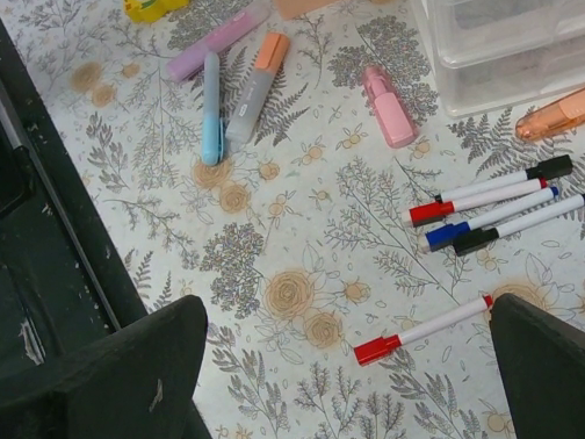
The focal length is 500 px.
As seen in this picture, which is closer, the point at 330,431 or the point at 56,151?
the point at 330,431

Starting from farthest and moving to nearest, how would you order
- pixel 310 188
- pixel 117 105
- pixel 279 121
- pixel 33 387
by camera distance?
pixel 117 105 → pixel 279 121 → pixel 310 188 → pixel 33 387

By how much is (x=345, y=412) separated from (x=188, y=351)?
0.25 meters

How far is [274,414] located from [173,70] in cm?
34.5

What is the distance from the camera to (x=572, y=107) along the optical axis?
1.217 feet

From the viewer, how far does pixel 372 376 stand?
35.5 centimetres

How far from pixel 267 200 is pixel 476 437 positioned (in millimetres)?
251

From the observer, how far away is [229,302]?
417 millimetres

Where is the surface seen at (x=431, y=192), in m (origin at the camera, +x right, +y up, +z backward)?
(0.112, 0.022, -0.396)

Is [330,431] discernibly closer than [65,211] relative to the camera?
Yes

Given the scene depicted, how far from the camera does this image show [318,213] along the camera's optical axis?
0.42 m

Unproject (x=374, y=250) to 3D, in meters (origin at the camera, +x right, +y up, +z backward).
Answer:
(0.065, -0.024, -0.393)

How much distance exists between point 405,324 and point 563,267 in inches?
4.76

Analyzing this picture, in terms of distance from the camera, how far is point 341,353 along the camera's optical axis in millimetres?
369

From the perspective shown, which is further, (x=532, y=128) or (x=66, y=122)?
(x=66, y=122)

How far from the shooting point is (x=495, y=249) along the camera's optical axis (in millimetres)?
361

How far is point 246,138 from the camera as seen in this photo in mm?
472

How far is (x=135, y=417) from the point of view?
0.10 meters

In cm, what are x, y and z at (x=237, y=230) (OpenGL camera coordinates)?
(-4.6, -1.0, -44.2)

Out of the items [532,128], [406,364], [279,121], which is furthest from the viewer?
[279,121]

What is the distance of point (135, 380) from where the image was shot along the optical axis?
0.10 meters

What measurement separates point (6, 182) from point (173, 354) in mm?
501
